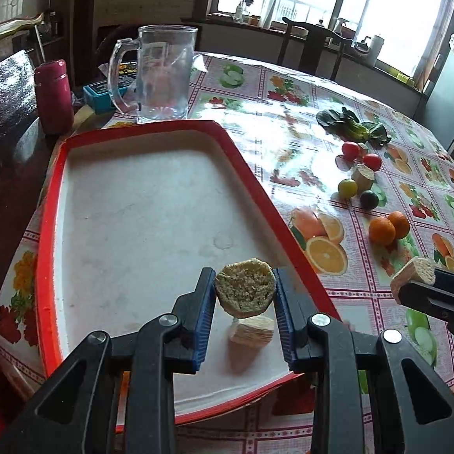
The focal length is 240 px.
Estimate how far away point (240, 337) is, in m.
0.15
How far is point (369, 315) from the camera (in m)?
0.19
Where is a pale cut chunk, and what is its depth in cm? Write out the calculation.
Location: (245, 287)
Endpoints: (217, 296), (276, 281)
Size in pixels = sqrt((276 - 217)^2 + (296 - 281)^2) = 61 px
Real size: about 2.7 cm
Depth = focal length * real size / size in pixels = 240 * 2.7 / 61 = 10.6 cm
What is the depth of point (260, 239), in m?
0.23
